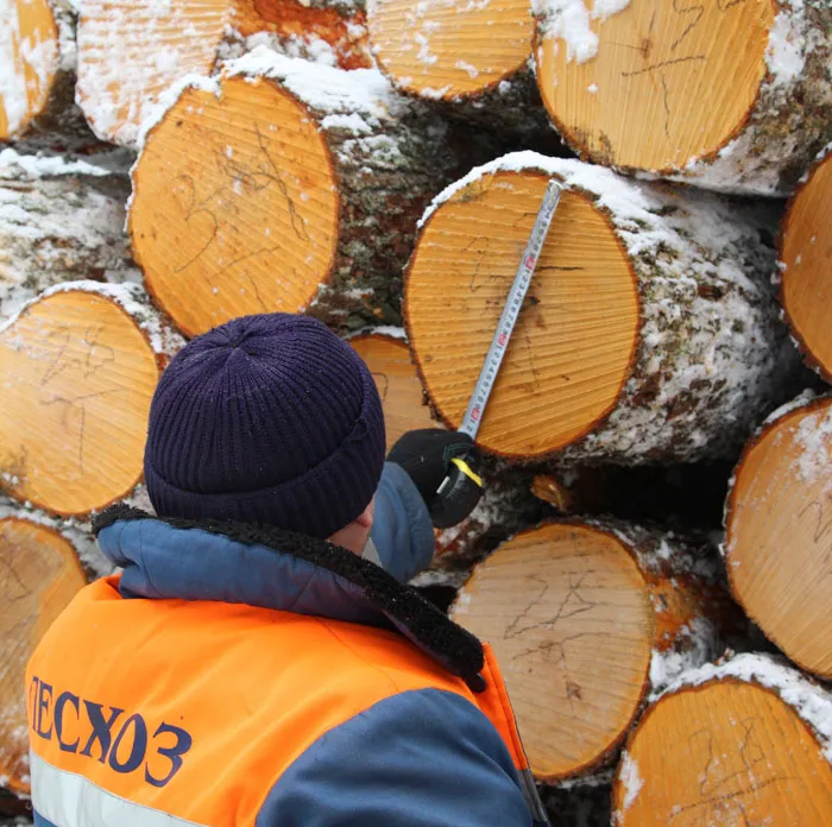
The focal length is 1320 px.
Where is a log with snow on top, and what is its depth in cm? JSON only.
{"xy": [600, 313], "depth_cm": 155.0}
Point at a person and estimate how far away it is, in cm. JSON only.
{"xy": [272, 620], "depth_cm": 116.8}
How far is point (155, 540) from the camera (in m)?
1.18
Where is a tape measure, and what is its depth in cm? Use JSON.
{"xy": [464, 463], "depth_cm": 163.6}
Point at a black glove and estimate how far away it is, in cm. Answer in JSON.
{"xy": [429, 458], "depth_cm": 161.6}
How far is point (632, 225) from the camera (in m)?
1.55
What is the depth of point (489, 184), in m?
1.61
